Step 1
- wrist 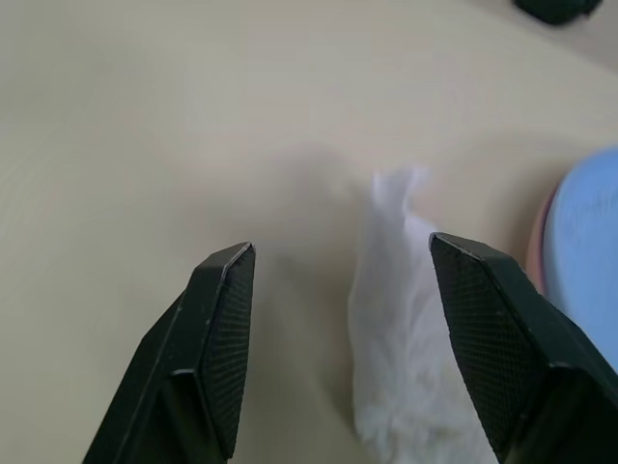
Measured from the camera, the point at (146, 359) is 0.06 meters away.
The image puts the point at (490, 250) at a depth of 0.08 meters.
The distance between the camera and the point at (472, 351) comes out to 0.08 meters.
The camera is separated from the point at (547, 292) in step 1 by 0.15 meters.
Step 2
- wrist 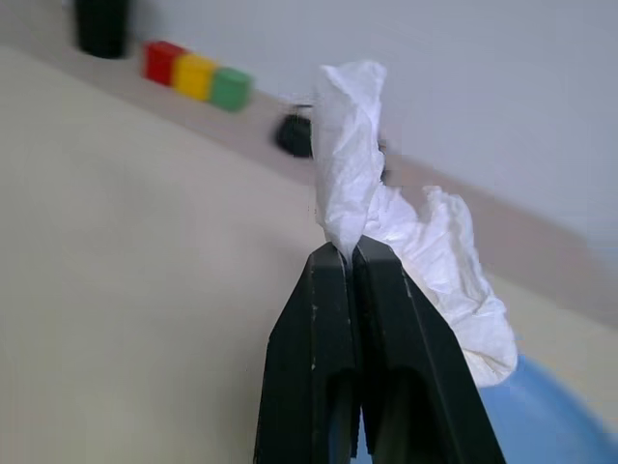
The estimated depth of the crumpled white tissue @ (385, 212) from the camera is 0.13 meters.
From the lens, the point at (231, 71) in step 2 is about 0.49 meters away.
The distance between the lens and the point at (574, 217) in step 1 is 0.17 meters.
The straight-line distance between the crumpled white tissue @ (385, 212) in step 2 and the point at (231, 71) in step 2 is 0.43 meters.
